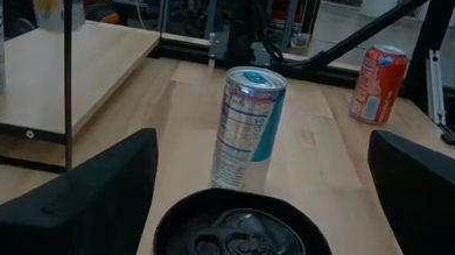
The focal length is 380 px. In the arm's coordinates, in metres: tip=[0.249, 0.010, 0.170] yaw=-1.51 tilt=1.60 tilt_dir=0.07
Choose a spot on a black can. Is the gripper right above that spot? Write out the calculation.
Black can: pixel (237, 242)
Where the gripper would land: (253, 234)
Gap right in the picture: about -0.005 m
Gap up in the picture: about -0.004 m
Picture right, in the arm's axes = (cos(yaw), sin(yaw)) = (cos(-1.51), sin(-1.51)) = (0.061, -0.998)
Picture up, in the arm's axes = (-sin(yaw), cos(yaw)) = (0.998, 0.061)
Move = gap right * picture right + gap up * picture up = -0.005 * (0.061, -0.998) + (-0.004) * (0.998, 0.061) = (-0.004, 0.005) m
Goal = tip + move = (0.249, 0.010) + (-0.004, 0.005) = (0.245, 0.015) m
Length of the move = sqrt((-0.004)^2 + 0.005^2) = 0.006 m
Lined up (within 0.02 m)? 0.006 < 0.02, so yes
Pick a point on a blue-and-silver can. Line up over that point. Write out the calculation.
Blue-and-silver can: pixel (254, 85)
Where the gripper would land: (253, 234)
Gap right in the picture: about 0.010 m
Gap up in the picture: about 0.194 m
Picture right, in the arm's axes = (cos(yaw), sin(yaw)) = (cos(-1.51), sin(-1.51)) = (0.061, -0.998)
Picture up, in the arm's axes = (-sin(yaw), cos(yaw)) = (0.998, 0.061)
Move = gap right * picture right + gap up * picture up = 0.010 * (0.061, -0.998) + 0.194 * (0.998, 0.061) = (0.194, 0.002) m
Goal = tip + move = (0.249, 0.010) + (0.194, 0.002) = (0.443, 0.012) m
Length of the move = sqrt(0.194^2 + 0.002^2) = 0.194 m
Lined up before the move (within 0.02 m)? 0.194 >= 0.02, so no
